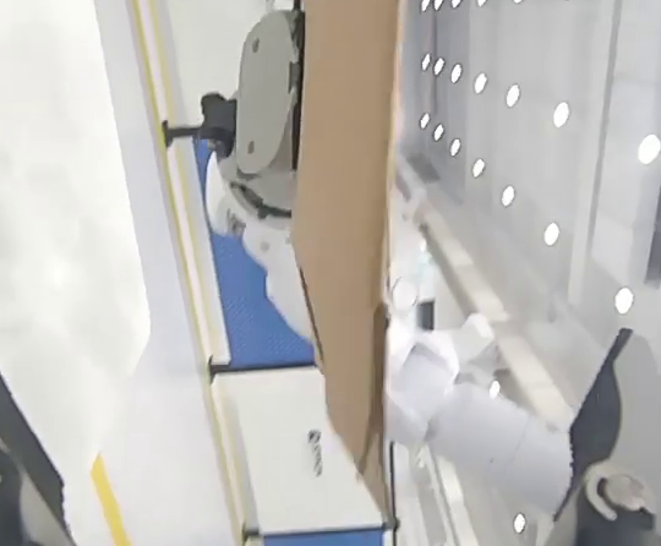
(1) Is it the spot at pixel 541,59 or the spot at pixel 21,195 that's closer to the camera?
Solution: spot at pixel 21,195
(2) Measure the straight-line distance from the spot at pixel 546,240 to the spot at pixel 43,349. Use feet. Number only.
Solution: 21.3
(3) I want to know how far the spot at pixel 125,59 is from the spot at pixel 541,59. Use feet. Number only.
Solution: 16.1
(4) Which has more distance from the camera: the spot at pixel 43,349 or the spot at pixel 546,240?
Solution: spot at pixel 546,240
(5) How far is the spot at pixel 446,141 to the spot at pixel 33,359? Use feet. Number only.
Solution: 24.4
(6) Estimate the distance from the camera to the spot at pixel 125,59. Use feet. Number only.
Solution: 8.6
(7) Of the spot at pixel 446,141 and the spot at pixel 33,359, is the latter farther from the camera? (yes/no)
Solution: No.
